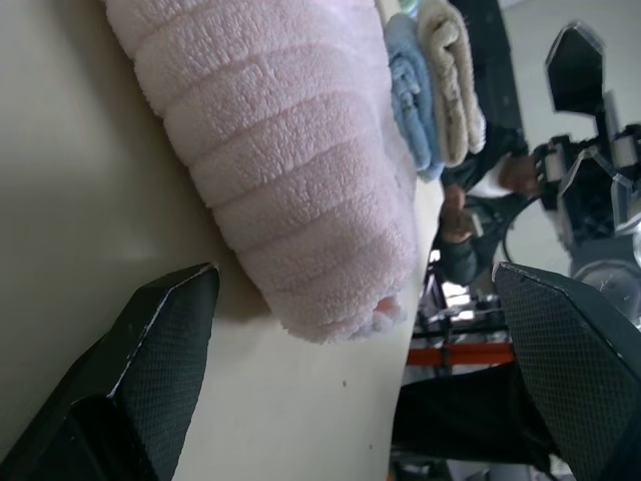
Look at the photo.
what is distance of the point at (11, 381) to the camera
2.4 inches
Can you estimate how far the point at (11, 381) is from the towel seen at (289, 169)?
2.4 inches
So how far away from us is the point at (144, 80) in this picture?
3.3 inches
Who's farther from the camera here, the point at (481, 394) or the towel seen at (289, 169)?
the point at (481, 394)
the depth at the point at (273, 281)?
3.7 inches
